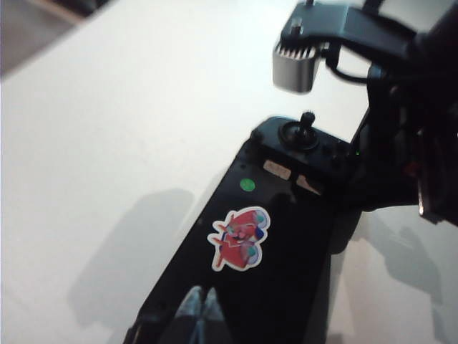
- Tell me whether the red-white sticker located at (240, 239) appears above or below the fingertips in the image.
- above
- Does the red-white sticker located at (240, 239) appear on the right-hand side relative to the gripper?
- yes
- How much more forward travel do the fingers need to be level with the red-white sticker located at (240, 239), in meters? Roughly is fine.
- 0.08 m
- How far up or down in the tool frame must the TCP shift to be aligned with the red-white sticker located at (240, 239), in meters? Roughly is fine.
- down 0.05 m
